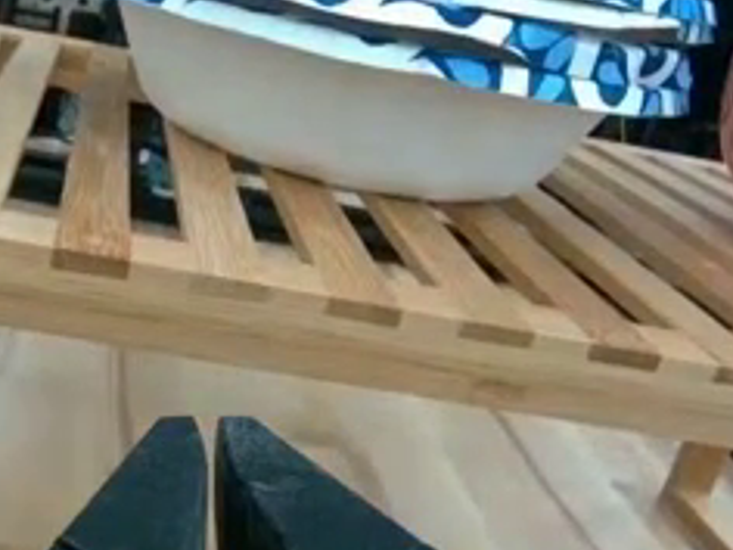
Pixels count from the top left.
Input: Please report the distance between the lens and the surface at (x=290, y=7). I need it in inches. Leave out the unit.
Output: 8.8
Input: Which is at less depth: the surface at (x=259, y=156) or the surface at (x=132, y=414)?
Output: surface at (x=259, y=156)
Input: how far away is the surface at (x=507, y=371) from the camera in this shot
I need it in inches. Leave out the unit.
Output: 8.4
